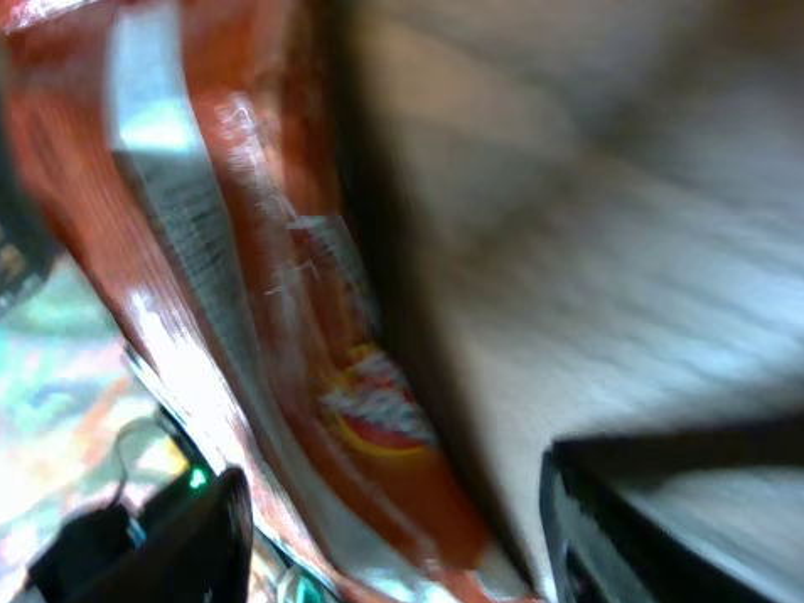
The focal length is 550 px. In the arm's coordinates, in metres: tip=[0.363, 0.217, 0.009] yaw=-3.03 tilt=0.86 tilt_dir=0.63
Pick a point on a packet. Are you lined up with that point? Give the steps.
Packet: at (171, 127)
Spot straight below the gripper: (474, 415)
Offset right in the picture: about -0.049 m
Offset up in the picture: about 0.051 m
Picture right, in the arm's axes = (cos(yaw), sin(yaw)) = (cos(-3.03), sin(-3.03)) = (-0.994, -0.111)
Picture up, in the arm's axes = (-sin(yaw), cos(yaw)) = (0.111, -0.994)
Move = offset right * picture right + offset up * picture up = -0.049 * (-0.994, -0.111) + 0.051 * (0.111, -0.994) = (0.054, -0.045) m
Target = tip + move = (0.363, 0.217) + (0.054, -0.045) = (0.417, 0.172) m
Length of the move = sqrt(0.054^2 + (-0.045)^2) = 0.070 m
Lined up (within 0.02 m)? 0.070 >= 0.02, so no
